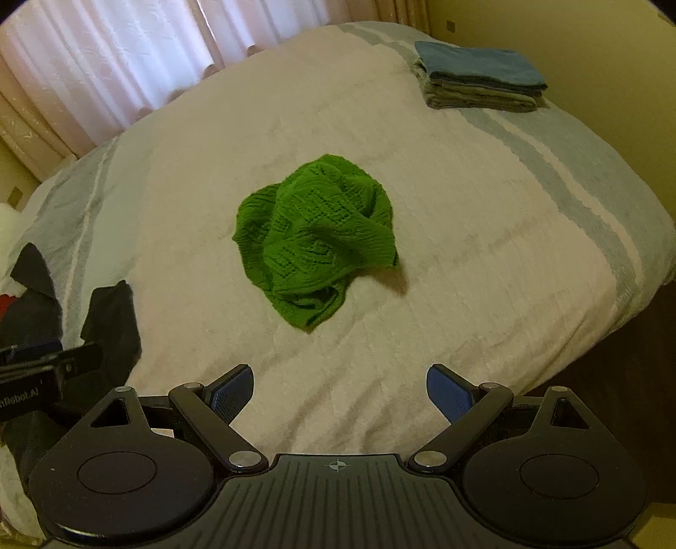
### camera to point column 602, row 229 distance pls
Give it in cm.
roughly 36.4 cm

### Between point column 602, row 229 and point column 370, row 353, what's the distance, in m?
roughly 0.421 m

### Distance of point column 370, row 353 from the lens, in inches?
roughly 15.0 in

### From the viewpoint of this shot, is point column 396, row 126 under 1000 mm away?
yes

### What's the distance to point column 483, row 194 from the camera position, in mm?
roughly 454 mm

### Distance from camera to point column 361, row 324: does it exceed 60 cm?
no

